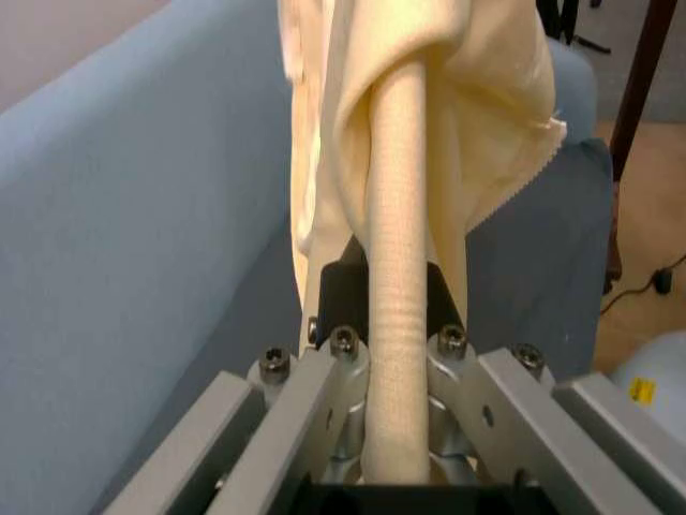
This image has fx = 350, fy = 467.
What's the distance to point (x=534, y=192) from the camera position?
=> 25 inches
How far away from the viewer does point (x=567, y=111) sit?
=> 25 inches
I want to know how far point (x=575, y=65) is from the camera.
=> 24 inches
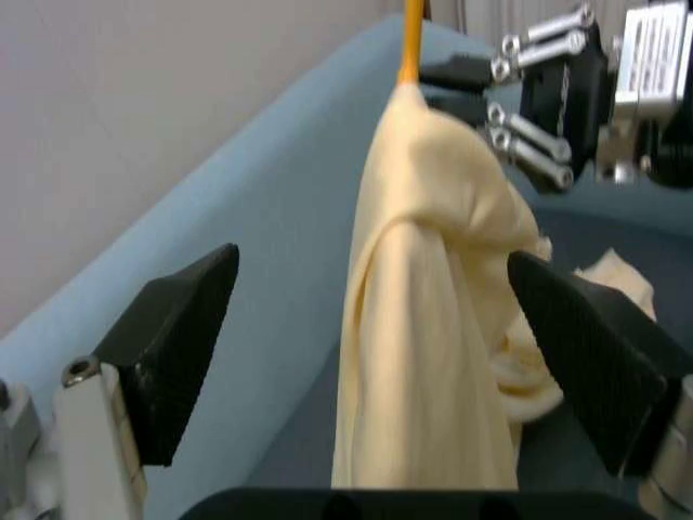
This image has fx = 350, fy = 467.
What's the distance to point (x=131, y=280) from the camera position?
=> 20 inches
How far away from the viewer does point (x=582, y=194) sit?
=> 26 inches
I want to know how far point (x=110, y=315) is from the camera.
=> 19 inches
